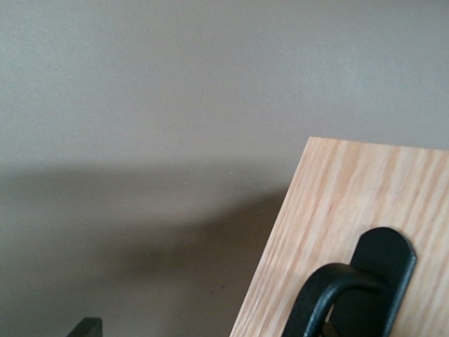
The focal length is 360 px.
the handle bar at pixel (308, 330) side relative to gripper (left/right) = right
